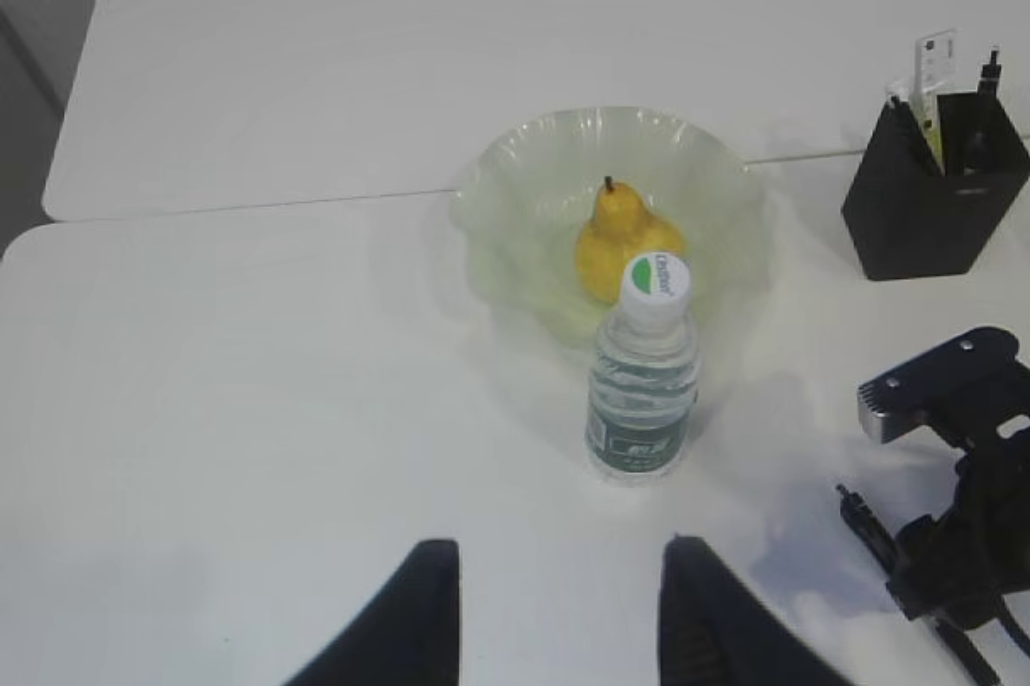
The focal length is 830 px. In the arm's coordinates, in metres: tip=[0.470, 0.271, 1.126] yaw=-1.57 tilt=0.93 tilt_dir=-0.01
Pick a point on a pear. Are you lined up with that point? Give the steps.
Pear: at (619, 237)
Where the gripper would land if lowered vertically: below the picture
Error right in the picture ≈ 0.048 m
Error up in the picture ≈ 0.327 m
Picture right, in the arm's axes = (cos(yaw), sin(yaw)) = (cos(-1.57), sin(-1.57)) = (0.001, -1.000)
Picture up, in the arm's axes = (-sin(yaw), cos(yaw)) = (1.000, 0.001)
Move = error right · picture right + error up · picture up = 0.048 · (0.001, -1.000) + 0.327 · (1.000, 0.001) = (0.327, -0.048) m
Target = tip + move = (0.470, 0.271) + (0.327, -0.048) = (0.797, 0.223) m
Length of the move = √(0.327² + (-0.048)²) = 0.331 m
Lined up (within 0.02 m)? 0.331 ≥ 0.02, so no
